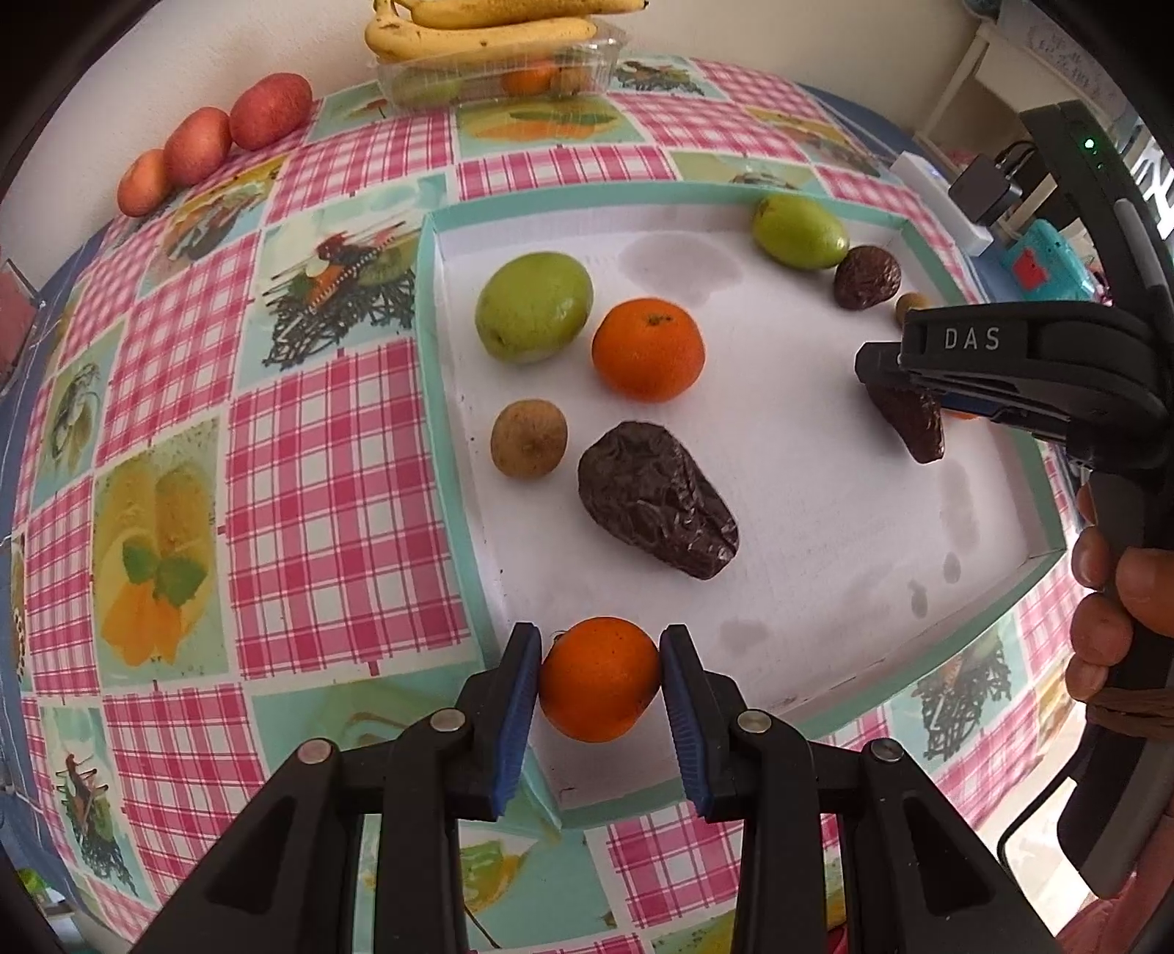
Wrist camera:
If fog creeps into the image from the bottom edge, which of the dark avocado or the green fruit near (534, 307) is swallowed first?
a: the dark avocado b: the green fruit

a

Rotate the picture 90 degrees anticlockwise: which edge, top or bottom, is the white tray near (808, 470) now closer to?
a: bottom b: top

b

